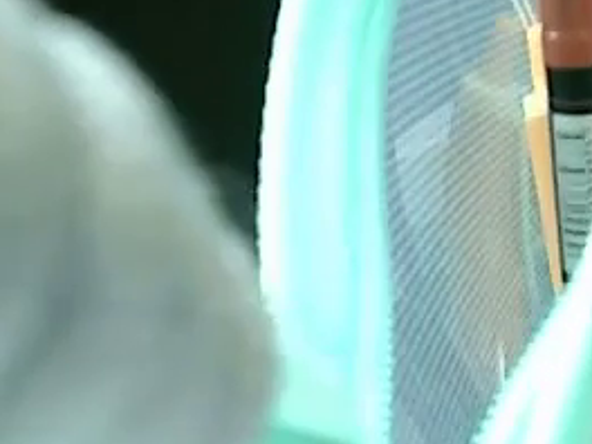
**Measure pixel (x=93, y=14) to pixel (x=207, y=119), straight line.
a) 6.2 cm
b) 18.7 cm
c) 8.9 cm
d) 12.9 cm**
c)

**How much is the distance from pixel (x=173, y=104) to pixel (x=185, y=84)?**
1.0 cm

**What distance separates pixel (x=173, y=104) from the camera?
a) 78.8 cm
b) 44.2 cm**
b)

**What's the distance from my viewpoint to pixel (x=185, y=84)?
a) 9.5 cm
b) 44.2 cm
c) 15.9 cm
d) 26.5 cm**
b)

